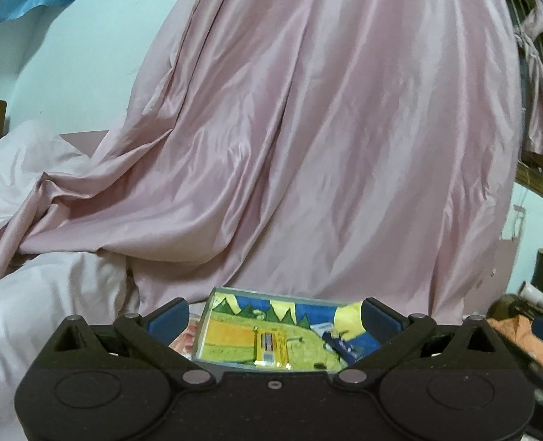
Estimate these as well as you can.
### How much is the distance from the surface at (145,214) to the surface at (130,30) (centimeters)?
70.7

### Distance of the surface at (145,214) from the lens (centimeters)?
42.4

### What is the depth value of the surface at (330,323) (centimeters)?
51.9

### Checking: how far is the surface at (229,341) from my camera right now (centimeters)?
39.6

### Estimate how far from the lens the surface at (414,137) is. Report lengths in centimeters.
54.2

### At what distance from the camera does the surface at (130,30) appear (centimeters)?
62.2

